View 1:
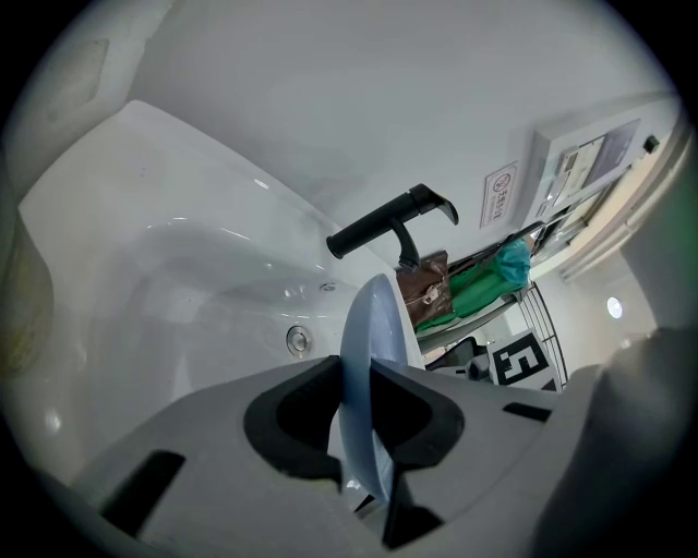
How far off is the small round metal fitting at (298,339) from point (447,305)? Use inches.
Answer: 27 inches
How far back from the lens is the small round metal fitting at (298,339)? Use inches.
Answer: 11 inches
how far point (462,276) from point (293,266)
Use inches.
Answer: 29 inches
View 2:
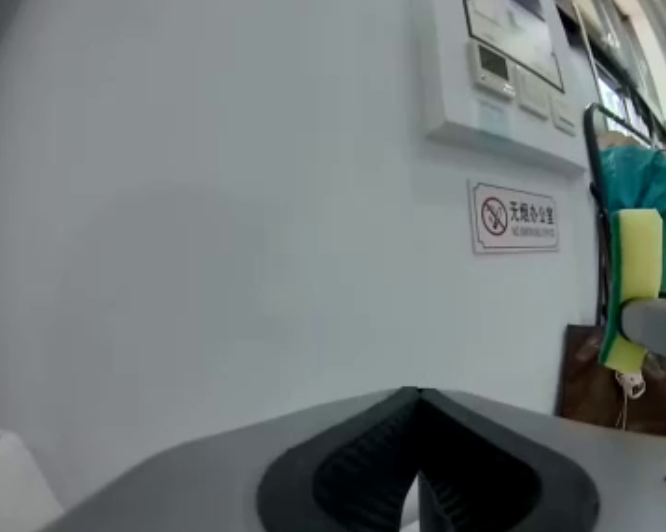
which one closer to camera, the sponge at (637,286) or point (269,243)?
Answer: the sponge at (637,286)
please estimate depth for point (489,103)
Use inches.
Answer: 13 inches
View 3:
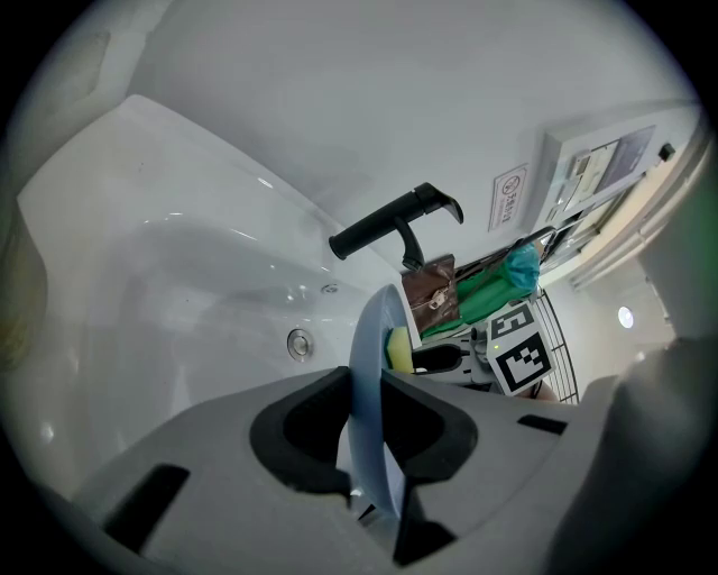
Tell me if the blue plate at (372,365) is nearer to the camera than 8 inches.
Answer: yes
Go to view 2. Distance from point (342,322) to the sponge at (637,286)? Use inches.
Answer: 11 inches
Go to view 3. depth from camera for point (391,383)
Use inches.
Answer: 3 inches
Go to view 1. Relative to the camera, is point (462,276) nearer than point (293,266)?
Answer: no
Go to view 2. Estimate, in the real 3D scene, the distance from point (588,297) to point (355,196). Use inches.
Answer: 22 inches
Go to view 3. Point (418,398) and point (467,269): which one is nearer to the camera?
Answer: point (418,398)
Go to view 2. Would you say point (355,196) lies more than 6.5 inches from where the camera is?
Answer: yes
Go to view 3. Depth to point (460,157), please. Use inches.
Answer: 10 inches
